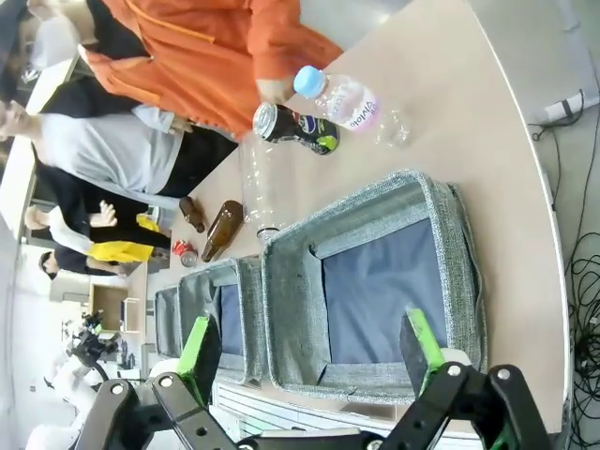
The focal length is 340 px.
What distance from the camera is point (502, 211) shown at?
0.308 metres

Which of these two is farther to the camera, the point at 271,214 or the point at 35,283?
the point at 35,283

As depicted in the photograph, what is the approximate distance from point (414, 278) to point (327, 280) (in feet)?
0.505

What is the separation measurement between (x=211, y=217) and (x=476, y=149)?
0.744m

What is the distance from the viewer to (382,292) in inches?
16.36

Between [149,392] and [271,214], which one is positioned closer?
[149,392]

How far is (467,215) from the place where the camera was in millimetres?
342

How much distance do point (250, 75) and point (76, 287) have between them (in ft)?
18.204

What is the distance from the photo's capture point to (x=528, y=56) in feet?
3.496

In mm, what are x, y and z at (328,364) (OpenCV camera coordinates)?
(40, 192, 469)

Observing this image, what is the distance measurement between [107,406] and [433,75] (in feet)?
1.540

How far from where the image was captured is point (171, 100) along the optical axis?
0.739 meters

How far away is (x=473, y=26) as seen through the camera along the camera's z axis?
342mm

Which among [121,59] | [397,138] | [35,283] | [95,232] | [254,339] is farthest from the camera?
[35,283]

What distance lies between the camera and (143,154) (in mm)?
1108

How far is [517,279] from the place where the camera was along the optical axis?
0.286 meters

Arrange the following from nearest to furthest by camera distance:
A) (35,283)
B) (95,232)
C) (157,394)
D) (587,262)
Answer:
(157,394)
(587,262)
(95,232)
(35,283)

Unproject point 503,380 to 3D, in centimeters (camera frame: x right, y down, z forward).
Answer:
(6.1, 4.5, 8.3)

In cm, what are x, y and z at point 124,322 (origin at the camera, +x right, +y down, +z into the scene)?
(-129.3, 66.4, 219.3)

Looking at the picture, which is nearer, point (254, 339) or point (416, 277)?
point (416, 277)

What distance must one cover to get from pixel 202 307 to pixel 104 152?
693 mm

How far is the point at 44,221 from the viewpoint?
197.2 cm

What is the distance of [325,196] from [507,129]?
303 mm
